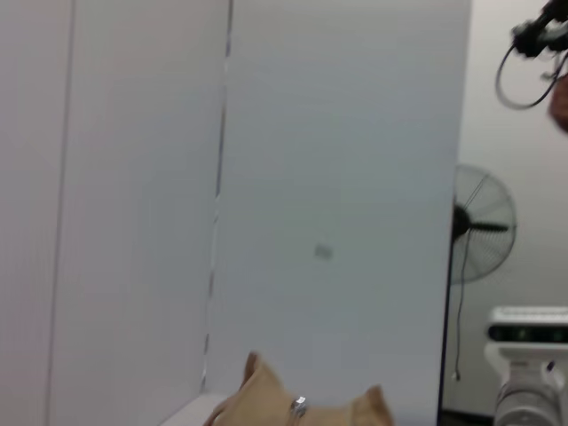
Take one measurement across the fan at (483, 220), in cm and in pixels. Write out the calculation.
Physical size ≈ 45.3 cm
Endpoints: (482, 276), (485, 171)
Size in the image = √((485 − 482)² + (276 − 171)²) = 105 px
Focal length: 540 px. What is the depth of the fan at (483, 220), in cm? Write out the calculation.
Depth = focal length × physical size ÷ size in the image = 540 × 45.3 ÷ 105 = 233.0 cm
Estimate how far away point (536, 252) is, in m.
2.201
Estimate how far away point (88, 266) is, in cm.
65.5
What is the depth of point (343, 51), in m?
0.886
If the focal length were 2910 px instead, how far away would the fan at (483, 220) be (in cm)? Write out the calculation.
Depth = focal length × physical size ÷ size in the image = 2910 × 45.3 ÷ 105 = 1255.5 cm
